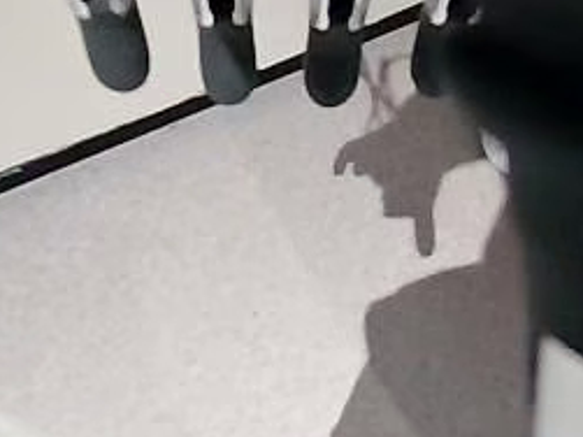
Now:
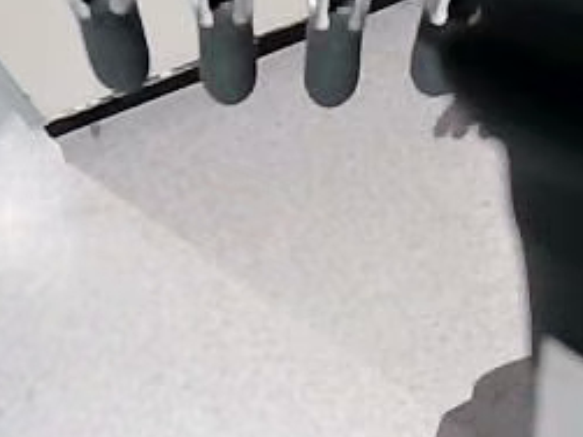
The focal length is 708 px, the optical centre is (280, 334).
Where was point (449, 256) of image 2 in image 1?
[220, 371]
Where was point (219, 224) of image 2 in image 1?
out of view
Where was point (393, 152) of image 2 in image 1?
[162, 271]
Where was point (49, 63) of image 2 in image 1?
out of view
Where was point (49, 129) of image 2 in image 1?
out of view
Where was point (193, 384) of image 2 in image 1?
out of view
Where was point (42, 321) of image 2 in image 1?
out of view
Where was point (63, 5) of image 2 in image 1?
out of view
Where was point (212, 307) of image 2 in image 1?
out of view
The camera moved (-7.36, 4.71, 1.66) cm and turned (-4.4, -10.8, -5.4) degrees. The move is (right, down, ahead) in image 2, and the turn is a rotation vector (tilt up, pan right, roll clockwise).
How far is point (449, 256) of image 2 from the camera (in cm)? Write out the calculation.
In image 1: (220, 371)
Lens distortion: small
With the camera's turn undone = (220, 371) rotated by (4.4, 10.8, 5.4) degrees = (353, 317)
Disparity in x = 353 - 449 = -96 px
Pixels from centre = 353 - 280 = 73 px
Depth = (focal length · move right - pixels from centre · move ahead) / disparity = (708 · (-7.36) - 73 · 1.66) / (-96) = (-5210.88 - 121.18) / (-96) = -5332.06 / (-96) = 55.5 cm
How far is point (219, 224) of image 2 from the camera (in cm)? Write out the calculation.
In image 1: out of view, so can't triangulate
Depth ≈ 58.3 cm
